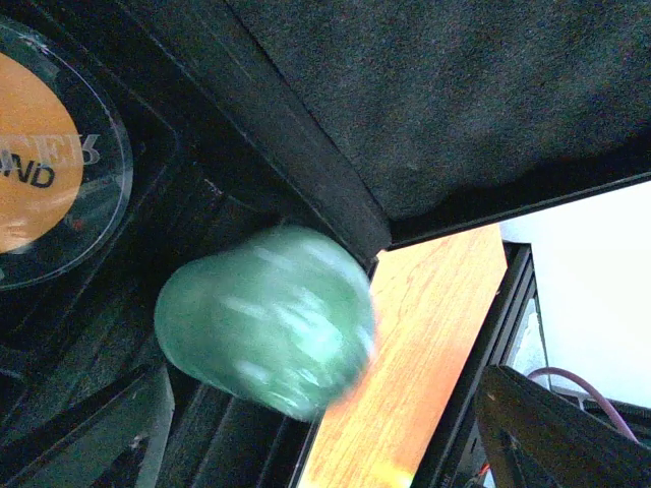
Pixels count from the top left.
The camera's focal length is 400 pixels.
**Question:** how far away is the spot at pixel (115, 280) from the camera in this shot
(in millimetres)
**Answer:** 110mm

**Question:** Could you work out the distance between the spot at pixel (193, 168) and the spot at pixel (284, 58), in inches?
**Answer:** 1.8in

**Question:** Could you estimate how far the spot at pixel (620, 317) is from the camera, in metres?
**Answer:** 0.485m

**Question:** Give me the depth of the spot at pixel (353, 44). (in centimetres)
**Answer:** 12.0cm

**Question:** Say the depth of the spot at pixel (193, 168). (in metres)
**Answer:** 0.128m

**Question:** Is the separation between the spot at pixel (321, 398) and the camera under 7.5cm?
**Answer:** no

